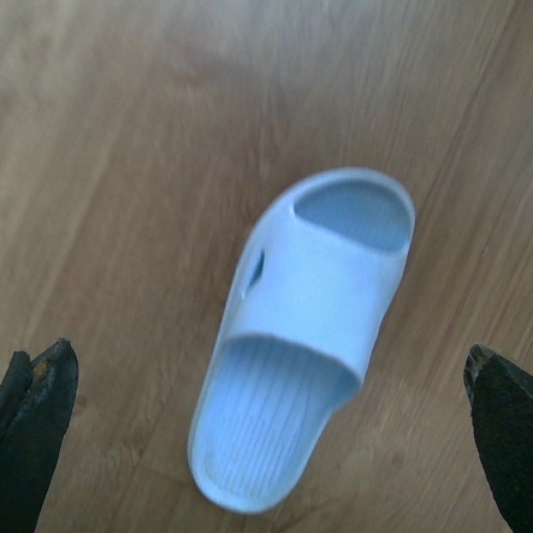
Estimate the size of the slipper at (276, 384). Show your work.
Real size ≈ 24.6 cm
Edge pixels: (231, 509), (357, 168)
Apparent size = √((357 - 231)² + (509 - 168)²) = 364 px
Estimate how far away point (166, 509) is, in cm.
33.7
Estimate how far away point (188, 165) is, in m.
0.331
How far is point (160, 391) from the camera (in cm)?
33.7
